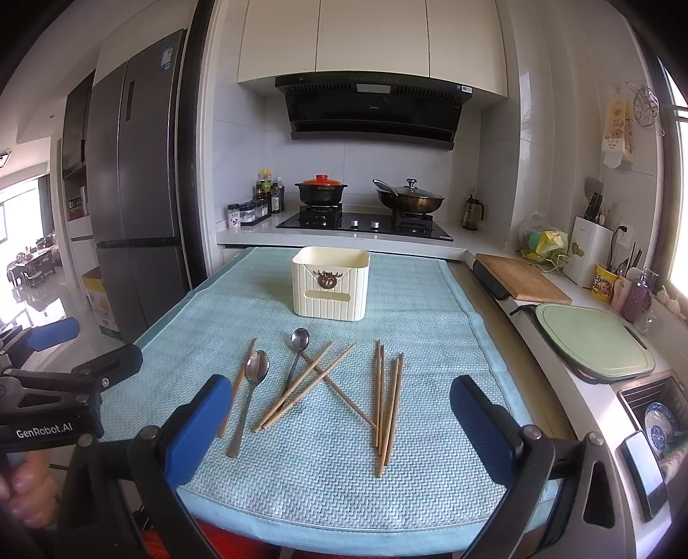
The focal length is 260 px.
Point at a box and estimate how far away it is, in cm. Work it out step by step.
Pixel: (328, 278)
Endpoints: (292, 280), (367, 286)
Apparent size = √((367 − 292)² + (286 − 280)²) = 75 px
Actual size ≈ 15.8 cm
Depth = focal length × actual size ÷ apparent size = 260 × 15.8 ÷ 75 = 54.8 cm
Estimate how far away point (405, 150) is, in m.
1.290
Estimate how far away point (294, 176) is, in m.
1.431
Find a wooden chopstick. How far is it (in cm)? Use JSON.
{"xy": [311, 385], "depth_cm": 38.9}
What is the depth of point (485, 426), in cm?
7.6
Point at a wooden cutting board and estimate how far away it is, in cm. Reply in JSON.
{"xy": [521, 278], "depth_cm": 63.6}
